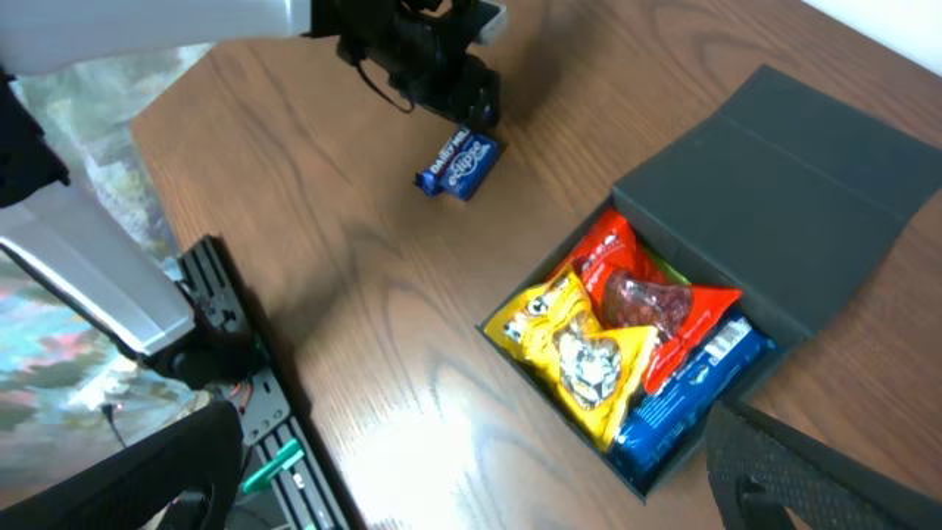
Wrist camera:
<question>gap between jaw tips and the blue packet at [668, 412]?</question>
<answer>0.359 m</answer>
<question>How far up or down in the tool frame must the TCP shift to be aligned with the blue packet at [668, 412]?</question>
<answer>down: 0.209 m</answer>
